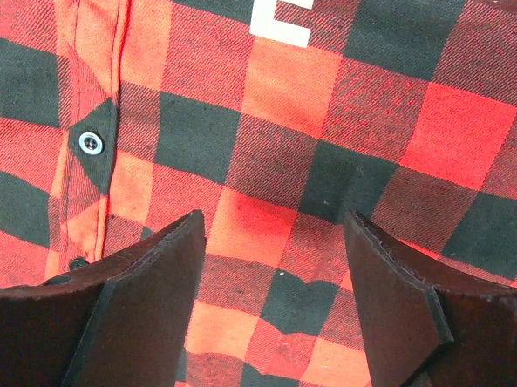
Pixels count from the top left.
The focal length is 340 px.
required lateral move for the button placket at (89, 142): Left
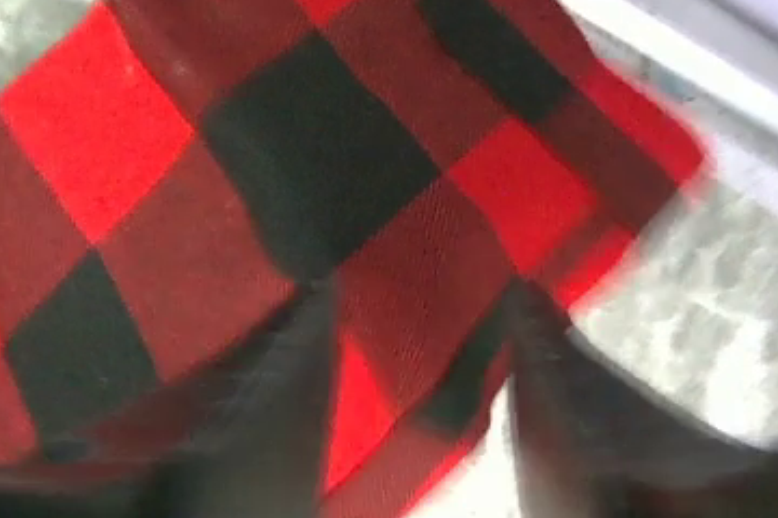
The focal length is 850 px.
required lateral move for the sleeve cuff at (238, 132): Left
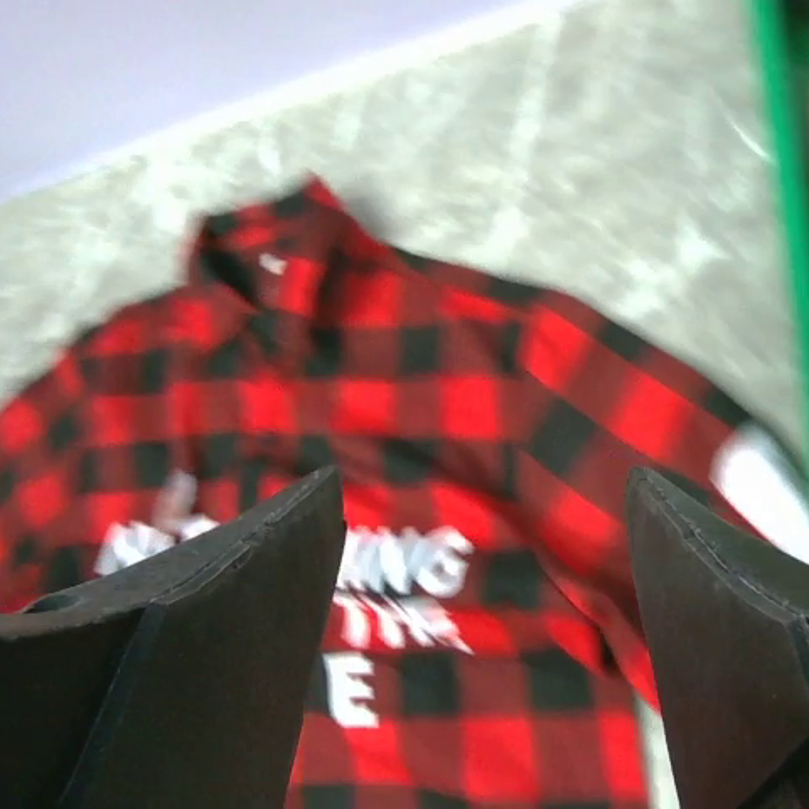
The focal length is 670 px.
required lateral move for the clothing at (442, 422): Left
